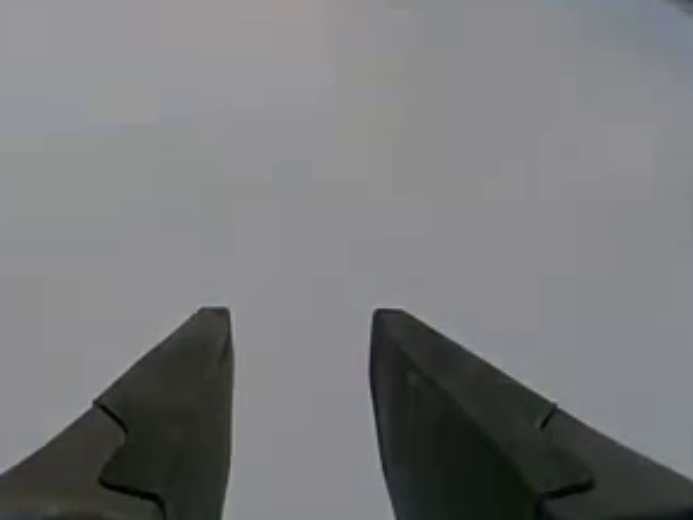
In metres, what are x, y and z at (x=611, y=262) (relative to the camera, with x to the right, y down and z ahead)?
(0.158, 0.000, 0.493)

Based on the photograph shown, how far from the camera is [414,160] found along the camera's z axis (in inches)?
17.93

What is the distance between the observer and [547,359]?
439 mm

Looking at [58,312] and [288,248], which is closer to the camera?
[58,312]

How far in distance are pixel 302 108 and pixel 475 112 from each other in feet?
0.400

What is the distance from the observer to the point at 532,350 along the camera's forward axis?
1.437 feet

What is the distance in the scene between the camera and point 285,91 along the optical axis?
0.432 meters

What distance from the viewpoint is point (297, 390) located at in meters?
0.363

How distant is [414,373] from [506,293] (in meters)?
0.366

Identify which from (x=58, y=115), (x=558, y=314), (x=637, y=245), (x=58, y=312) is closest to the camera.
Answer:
(x=58, y=312)

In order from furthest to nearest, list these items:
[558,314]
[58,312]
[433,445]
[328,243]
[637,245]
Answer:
[637,245] > [558,314] > [328,243] > [58,312] > [433,445]

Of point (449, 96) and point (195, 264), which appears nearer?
point (195, 264)

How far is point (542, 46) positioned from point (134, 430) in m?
0.533

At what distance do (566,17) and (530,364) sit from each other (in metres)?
0.280

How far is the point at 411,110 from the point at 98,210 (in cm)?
20.7

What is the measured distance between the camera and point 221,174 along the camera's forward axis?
39.1 centimetres

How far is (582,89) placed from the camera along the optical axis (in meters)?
0.551

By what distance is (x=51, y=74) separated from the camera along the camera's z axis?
369 millimetres

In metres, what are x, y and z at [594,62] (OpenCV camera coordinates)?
(0.175, -0.142, 0.569)

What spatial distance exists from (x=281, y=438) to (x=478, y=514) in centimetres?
28.4

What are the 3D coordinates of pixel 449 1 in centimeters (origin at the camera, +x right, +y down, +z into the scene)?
(6.9, -17.6, 52.8)

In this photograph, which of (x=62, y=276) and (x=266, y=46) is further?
(x=266, y=46)

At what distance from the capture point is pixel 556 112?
1.735 feet
